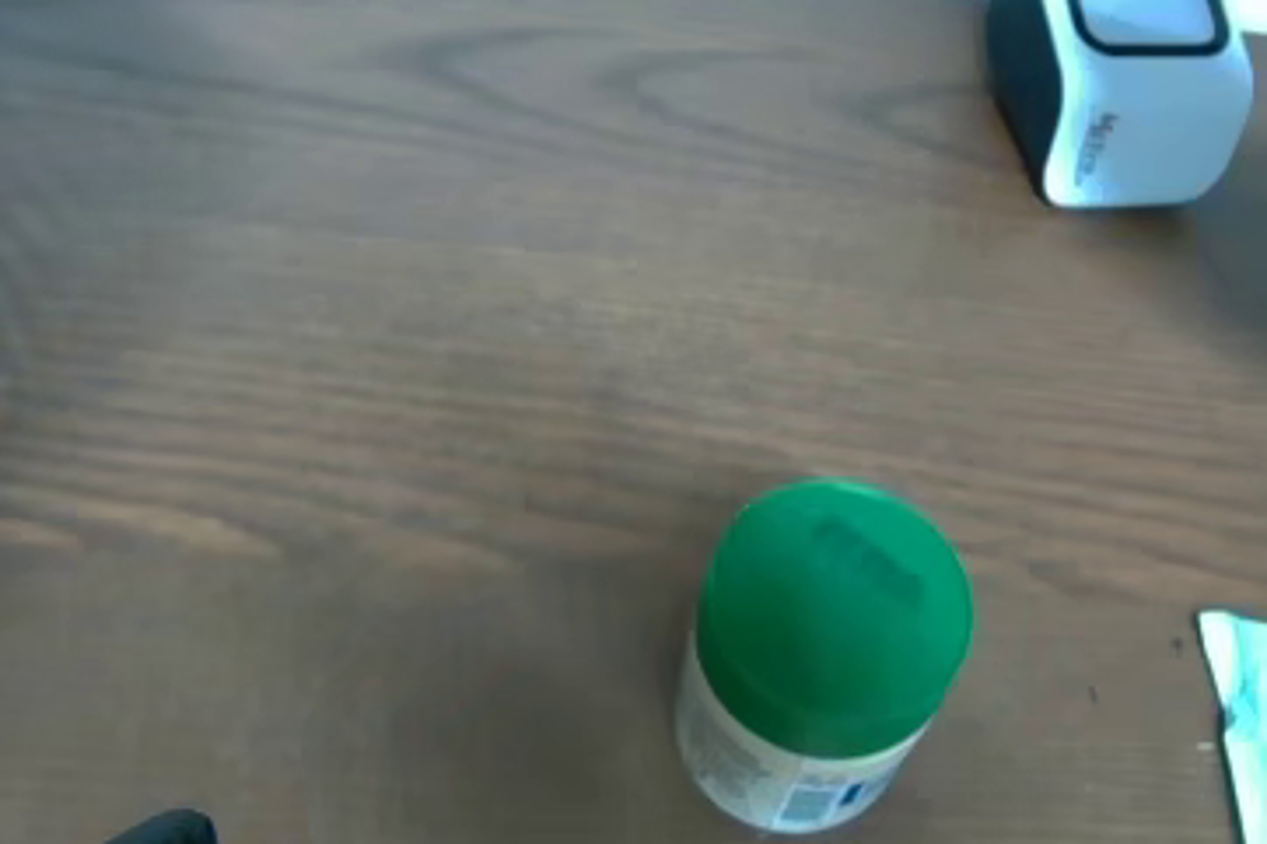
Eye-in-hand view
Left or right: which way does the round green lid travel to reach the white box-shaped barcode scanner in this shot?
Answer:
right
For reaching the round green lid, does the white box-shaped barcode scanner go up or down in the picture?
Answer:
down
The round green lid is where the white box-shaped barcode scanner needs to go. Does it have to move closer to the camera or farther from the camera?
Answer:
closer
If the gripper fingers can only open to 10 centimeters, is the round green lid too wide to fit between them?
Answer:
Nope
